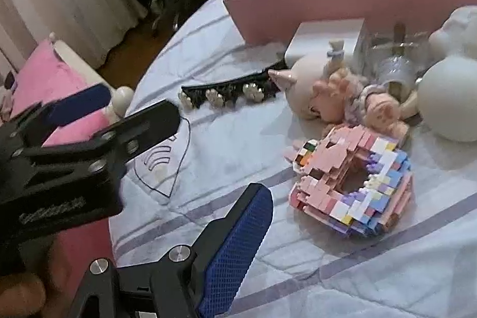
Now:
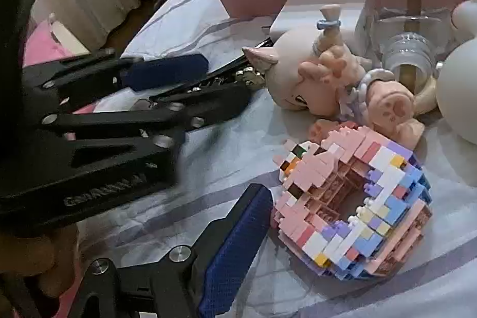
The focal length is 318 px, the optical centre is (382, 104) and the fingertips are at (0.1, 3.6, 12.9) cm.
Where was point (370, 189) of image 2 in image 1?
[373, 167]
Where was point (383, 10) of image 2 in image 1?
[375, 36]
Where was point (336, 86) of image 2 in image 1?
[342, 99]
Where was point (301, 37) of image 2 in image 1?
[314, 62]
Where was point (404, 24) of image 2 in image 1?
[392, 50]
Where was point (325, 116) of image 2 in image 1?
[334, 121]
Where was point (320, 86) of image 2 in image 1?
[330, 99]
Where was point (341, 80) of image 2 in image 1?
[345, 94]
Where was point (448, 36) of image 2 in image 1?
[427, 56]
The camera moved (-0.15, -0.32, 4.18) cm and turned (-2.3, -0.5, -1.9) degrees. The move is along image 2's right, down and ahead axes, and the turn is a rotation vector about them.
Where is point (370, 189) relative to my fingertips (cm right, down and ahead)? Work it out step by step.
Match in image 1: (373, 167)
Lens distortion: small
Without the rotation = (373, 167) rotated by (2.3, 0.5, 1.9) degrees = (374, 154)
Parallax in y = 154 - 189 = -35 px
Pixels from centre = 154 - 104 = 50 px
Depth = (focal length * move down - pixels from centre * move ahead) / parallax = (318 * (-0.32) - 50 * 4.18) / (-35) = (-101.76 - 209) / (-35) = -310.76 / (-35) = 8.9 cm
Right of the camera = (x - centre x) * depth / focal length = (370 - 382) * 8.9 / 318 = -0.3 cm
Down from the camera = (y - centre y) * depth / focal length = (189 - 104) * 8.9 / 318 = 2.4 cm
From the fingertips = (right, down, depth) - fingertips = (-0.3, 2.4, 8.9) - (0.1, 3.6, 12.9) = (-0.4, -1.2, -4.0) cm
Between the fingers? no
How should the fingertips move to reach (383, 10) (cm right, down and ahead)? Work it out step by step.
Match in image 1: (375, 36)
Lens distortion: too large to triangulate
Depth by eye ≈ 16.6 cm
Right of the camera ≈ 0.1 cm
Down from the camera ≈ -5.1 cm
From the fingertips = (right, down, depth) - fingertips = (0.1, -5.1, 16.6) - (0.1, 3.6, 12.9) = (0.0, -8.7, 3.7) cm
Between the fingers? no
